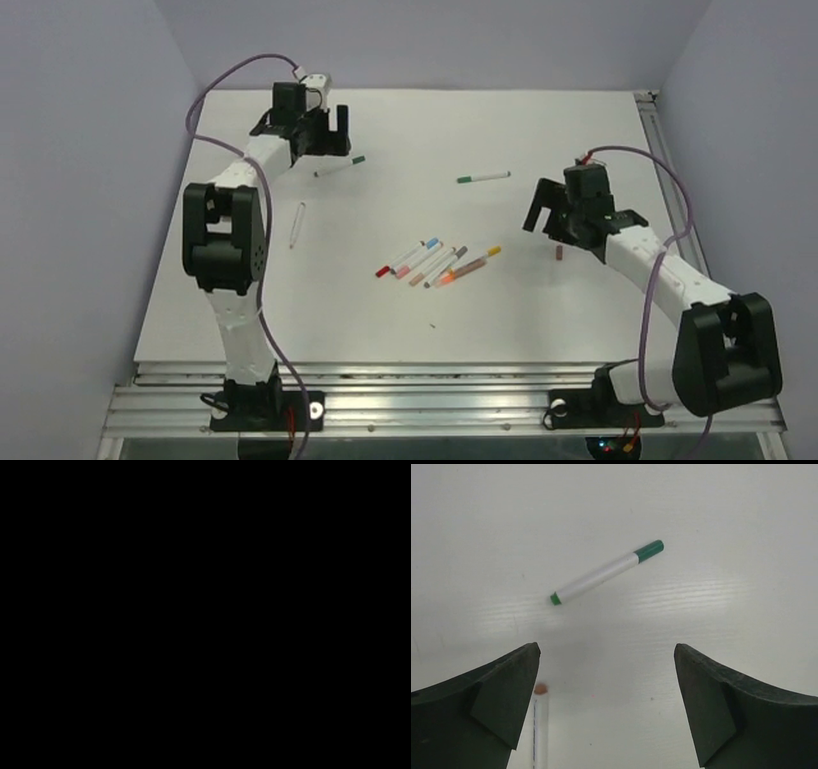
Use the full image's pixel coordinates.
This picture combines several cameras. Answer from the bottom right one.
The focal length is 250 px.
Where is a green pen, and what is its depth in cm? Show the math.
Pixel: (598, 578)
Opposite edges: (551, 602), (662, 542)
Apparent size = √((662 - 551)² + (602 - 542)²) = 126 px
Real size ≈ 12.4 cm
Depth = focal length · real size / apparent size = 250 · 12.4 / 126 = 24.6 cm
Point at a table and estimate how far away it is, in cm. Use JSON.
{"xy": [741, 508], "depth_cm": 26.9}
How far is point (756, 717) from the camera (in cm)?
6.5
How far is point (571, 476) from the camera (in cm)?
23.6
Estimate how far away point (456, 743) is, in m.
0.074
